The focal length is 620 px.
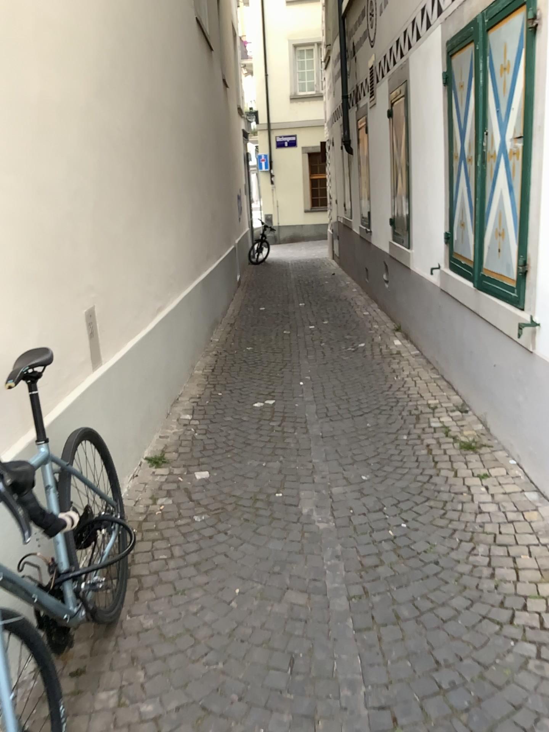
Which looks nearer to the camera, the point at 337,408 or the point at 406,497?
the point at 406,497

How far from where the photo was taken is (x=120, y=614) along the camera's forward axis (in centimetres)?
224

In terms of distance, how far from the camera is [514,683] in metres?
1.88

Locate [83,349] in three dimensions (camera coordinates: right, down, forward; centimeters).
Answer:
(-88, -7, 282)

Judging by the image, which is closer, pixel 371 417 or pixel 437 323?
pixel 371 417

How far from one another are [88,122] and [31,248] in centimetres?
100

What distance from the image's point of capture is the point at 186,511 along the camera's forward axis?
9.89 ft

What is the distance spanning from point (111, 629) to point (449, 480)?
1.81 metres

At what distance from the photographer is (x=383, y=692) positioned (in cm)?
190

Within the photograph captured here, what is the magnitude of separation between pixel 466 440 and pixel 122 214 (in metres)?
2.38

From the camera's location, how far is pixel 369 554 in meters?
2.62

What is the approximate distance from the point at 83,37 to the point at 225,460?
233 cm

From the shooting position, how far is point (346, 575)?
2.50 meters

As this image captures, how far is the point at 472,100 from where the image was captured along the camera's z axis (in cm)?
361

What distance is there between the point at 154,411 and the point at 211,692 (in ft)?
7.65

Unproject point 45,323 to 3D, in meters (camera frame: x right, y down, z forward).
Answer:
(-0.90, -0.16, 2.42)

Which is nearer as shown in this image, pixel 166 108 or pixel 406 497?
pixel 406 497

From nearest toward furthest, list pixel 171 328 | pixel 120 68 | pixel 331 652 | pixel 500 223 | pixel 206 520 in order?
1. pixel 331 652
2. pixel 206 520
3. pixel 500 223
4. pixel 120 68
5. pixel 171 328

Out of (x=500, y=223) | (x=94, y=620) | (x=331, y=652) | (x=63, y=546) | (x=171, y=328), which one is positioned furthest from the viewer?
(x=171, y=328)

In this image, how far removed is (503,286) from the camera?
11.0 ft

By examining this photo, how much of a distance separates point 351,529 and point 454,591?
62 cm

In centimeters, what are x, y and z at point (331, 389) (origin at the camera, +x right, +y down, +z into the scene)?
(44, 20, 484)

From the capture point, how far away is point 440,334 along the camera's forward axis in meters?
4.82
